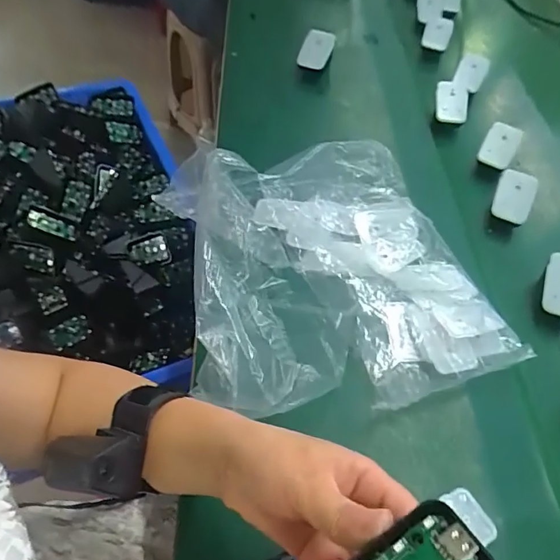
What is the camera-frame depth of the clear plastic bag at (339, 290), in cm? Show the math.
Edges: (199, 344), (529, 347)
True size across the line of sight ~ 32.6 cm
Size in pixels = sqrt((529 - 199)**2 + (347 - 344)**2) = 330 px
Focal length ~ 460 px
Depth = focal length * true size / size in pixels = 460 * 32.6 / 330 = 45.4 cm
